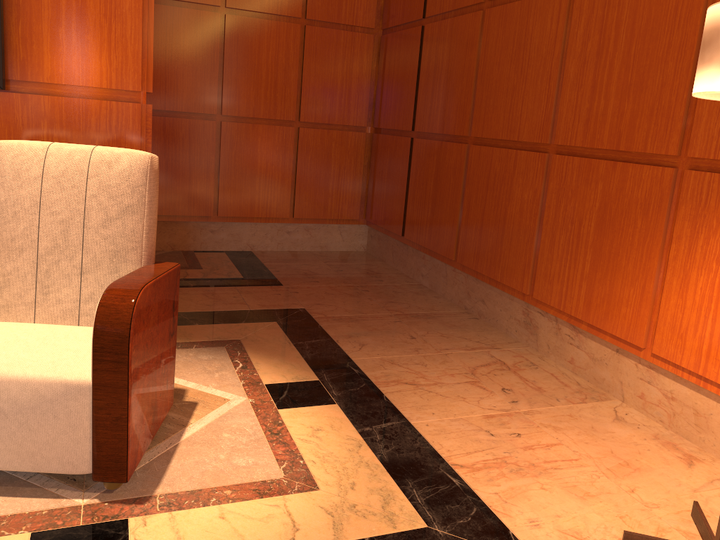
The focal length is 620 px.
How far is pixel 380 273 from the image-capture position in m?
4.80

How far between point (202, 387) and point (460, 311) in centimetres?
191

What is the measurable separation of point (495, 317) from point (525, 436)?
1.37 metres

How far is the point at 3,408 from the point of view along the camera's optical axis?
1.73 meters

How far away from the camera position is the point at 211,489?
6.16 ft

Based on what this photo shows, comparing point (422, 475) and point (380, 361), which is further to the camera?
point (380, 361)

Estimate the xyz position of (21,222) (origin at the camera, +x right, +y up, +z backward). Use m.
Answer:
(-1.12, 0.07, -2.07)

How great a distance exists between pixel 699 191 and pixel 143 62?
2268 millimetres

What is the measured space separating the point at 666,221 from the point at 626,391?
0.79 meters

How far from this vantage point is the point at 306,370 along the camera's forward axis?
2828mm

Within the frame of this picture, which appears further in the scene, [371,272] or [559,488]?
[371,272]

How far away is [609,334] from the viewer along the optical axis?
9.20 ft

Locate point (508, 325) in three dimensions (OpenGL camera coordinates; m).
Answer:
(0.85, -0.46, -3.57)

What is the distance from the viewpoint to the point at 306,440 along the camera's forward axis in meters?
2.21

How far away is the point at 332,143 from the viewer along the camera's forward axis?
5.22 meters

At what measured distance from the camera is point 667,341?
2.48 metres

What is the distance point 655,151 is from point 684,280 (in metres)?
0.54

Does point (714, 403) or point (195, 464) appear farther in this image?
point (714, 403)

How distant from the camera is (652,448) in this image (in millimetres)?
2359

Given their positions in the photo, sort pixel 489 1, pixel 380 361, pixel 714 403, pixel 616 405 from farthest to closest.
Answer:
pixel 489 1
pixel 380 361
pixel 616 405
pixel 714 403

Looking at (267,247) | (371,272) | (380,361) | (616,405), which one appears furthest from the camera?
(267,247)

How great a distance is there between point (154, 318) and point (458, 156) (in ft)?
8.37

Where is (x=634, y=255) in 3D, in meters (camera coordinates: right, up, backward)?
(1.17, -0.04, -2.65)
